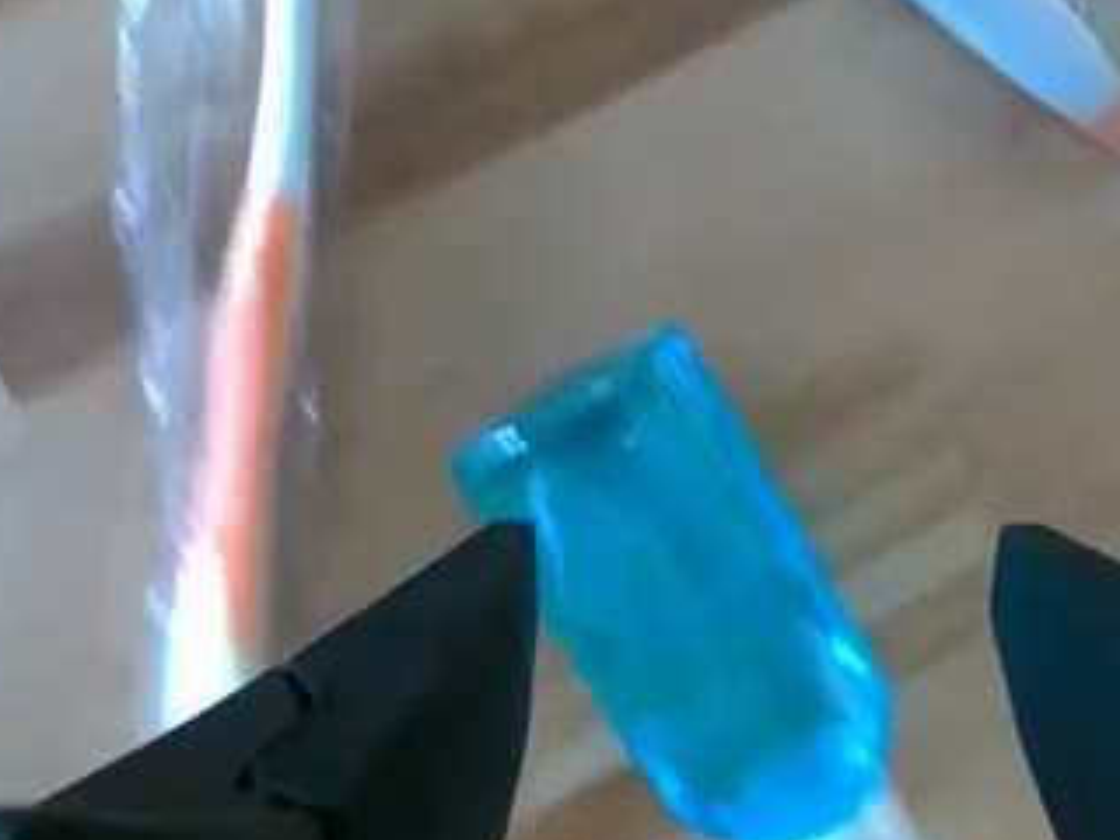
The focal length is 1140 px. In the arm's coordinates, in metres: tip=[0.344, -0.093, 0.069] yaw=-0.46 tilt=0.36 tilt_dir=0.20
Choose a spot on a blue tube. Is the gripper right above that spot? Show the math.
Blue tube: pixel (701, 638)
Spot straight below the gripper: (644, 485)
Offset right in the image ≈ 0.007 m
Offset up in the image ≈ -0.021 m
Image right, in the arm's axes = (cos(yaw), sin(yaw)) = (cos(-0.46), sin(-0.46)) = (0.896, -0.444)
Image up, in the arm's axes = (-sin(yaw), cos(yaw)) = (0.444, 0.896)
Move = offset right · image right + offset up · image up = 0.007 · (0.896, -0.444) + (-0.021) · (0.444, 0.896) = (-0.003, -0.022) m
Target = tip + move = (0.344, -0.093) + (-0.003, -0.022) = (0.341, -0.115) m
Length of the move = √((-0.003)² + (-0.022)²) = 0.022 m
Lined up (within 0.02 m)? 0.022 ≥ 0.02, so no
